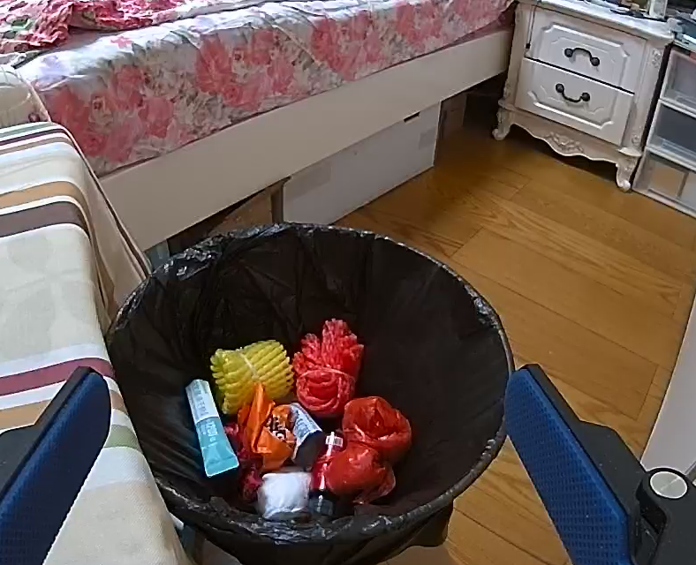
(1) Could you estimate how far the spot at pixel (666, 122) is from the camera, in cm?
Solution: about 151.1 centimeters
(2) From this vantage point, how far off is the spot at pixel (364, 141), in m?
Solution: about 1.351 meters
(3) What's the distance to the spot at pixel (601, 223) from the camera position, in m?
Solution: about 1.514 meters
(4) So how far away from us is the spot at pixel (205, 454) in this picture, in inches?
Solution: about 14.2 inches
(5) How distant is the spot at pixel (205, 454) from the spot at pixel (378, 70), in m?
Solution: about 1.052 meters
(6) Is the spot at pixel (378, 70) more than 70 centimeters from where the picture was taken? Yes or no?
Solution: yes
